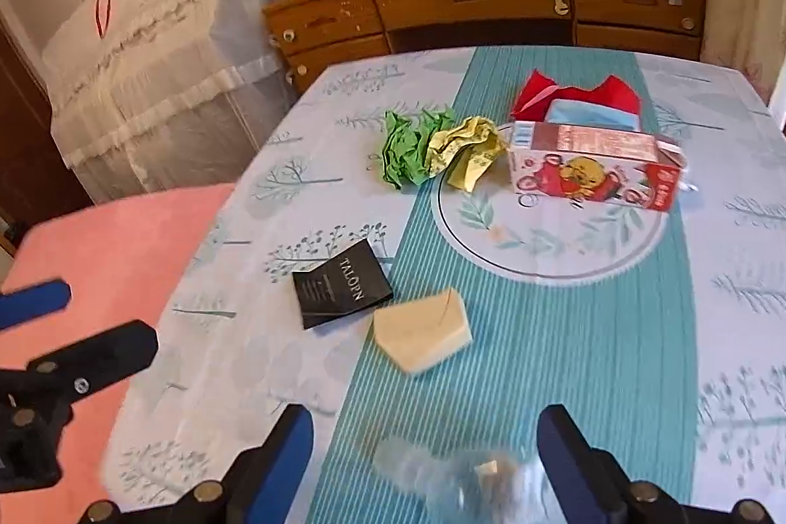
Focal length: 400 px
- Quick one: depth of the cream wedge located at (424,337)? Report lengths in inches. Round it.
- 10 in
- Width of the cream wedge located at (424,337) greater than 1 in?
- yes
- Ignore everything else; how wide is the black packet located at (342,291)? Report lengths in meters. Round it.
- 0.07 m
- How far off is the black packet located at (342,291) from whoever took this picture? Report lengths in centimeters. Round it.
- 30 cm
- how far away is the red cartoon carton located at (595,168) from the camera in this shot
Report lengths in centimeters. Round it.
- 27 cm
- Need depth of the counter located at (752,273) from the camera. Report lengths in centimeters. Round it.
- 23 cm
